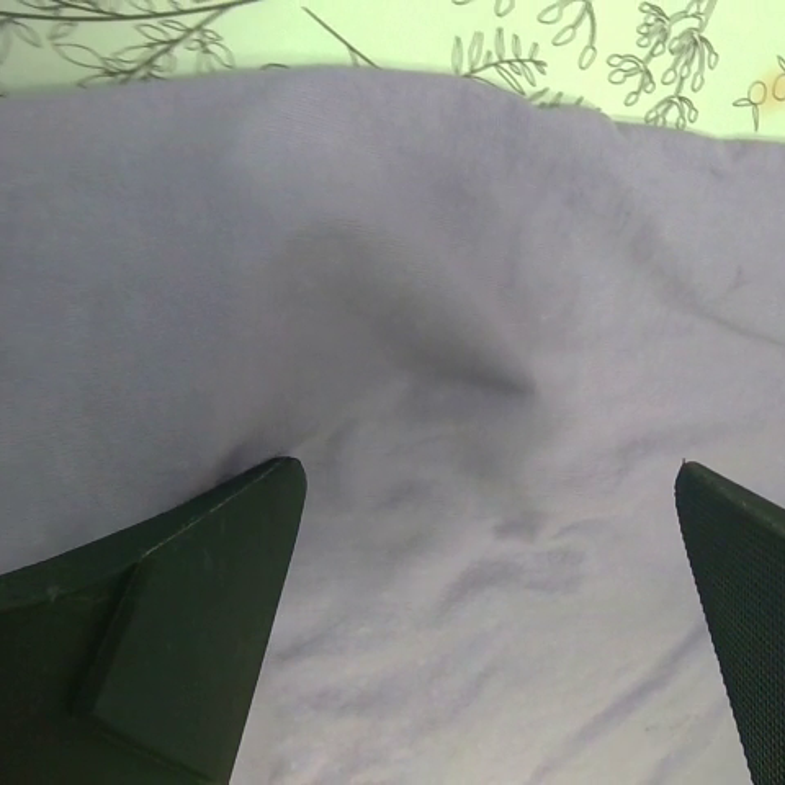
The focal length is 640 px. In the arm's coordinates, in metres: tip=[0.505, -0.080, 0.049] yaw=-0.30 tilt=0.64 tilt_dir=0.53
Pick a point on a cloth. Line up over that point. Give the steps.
Cloth: at (465, 298)
Going straight down, the gripper lands at: (438, 426)
Offset right in the image ≈ 0.006 m
Offset up in the image ≈ 0.035 m
Image right, in the arm's axes = (cos(yaw), sin(yaw)) = (cos(-0.30), sin(-0.30)) = (0.955, -0.296)
Image up, in the arm's axes = (-sin(yaw), cos(yaw)) = (0.296, 0.955)
Move = offset right * image right + offset up * image up = 0.006 * (0.955, -0.296) + 0.035 * (0.296, 0.955) = (0.016, 0.032) m
Goal = tip + move = (0.505, -0.080) + (0.016, 0.032) = (0.521, -0.048) m
Length of the move = sqrt(0.016^2 + 0.032^2) = 0.036 m
Lined up before moving (within 0.02 m)? 0.036 >= 0.02, so no
